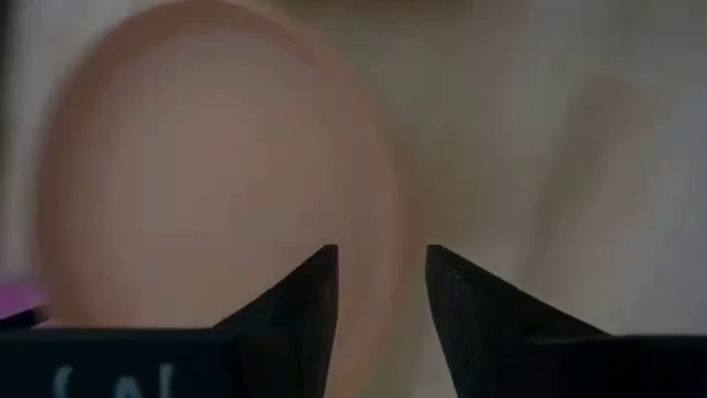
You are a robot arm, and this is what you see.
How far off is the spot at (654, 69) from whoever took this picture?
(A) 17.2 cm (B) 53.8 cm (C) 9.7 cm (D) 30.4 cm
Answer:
A
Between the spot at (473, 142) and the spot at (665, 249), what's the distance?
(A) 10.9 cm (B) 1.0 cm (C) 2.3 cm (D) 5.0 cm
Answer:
A
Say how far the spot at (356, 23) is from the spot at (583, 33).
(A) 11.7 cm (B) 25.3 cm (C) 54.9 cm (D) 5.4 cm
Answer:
A
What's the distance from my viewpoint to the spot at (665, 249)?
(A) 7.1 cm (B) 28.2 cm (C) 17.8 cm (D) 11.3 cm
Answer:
C
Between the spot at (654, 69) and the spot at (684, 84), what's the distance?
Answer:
1.5 cm
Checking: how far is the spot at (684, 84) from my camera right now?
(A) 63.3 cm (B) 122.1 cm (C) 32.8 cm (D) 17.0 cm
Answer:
D
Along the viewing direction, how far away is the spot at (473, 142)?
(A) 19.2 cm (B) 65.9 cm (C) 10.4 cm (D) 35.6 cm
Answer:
A
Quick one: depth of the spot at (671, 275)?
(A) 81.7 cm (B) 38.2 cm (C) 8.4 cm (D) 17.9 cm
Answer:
D
